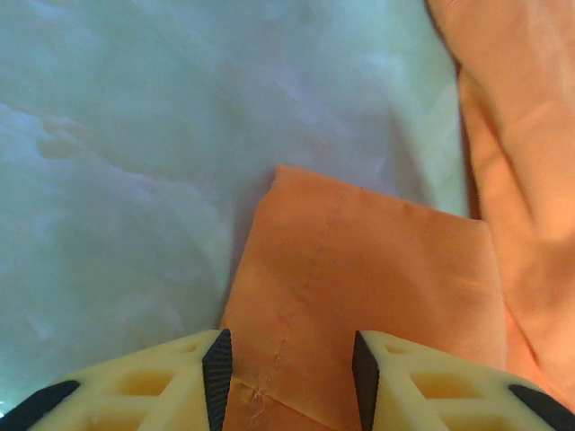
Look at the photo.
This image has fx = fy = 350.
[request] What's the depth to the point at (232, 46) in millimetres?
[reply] ~94 mm.
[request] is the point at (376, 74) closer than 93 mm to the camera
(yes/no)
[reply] No.
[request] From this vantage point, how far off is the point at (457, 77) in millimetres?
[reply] ~139 mm.
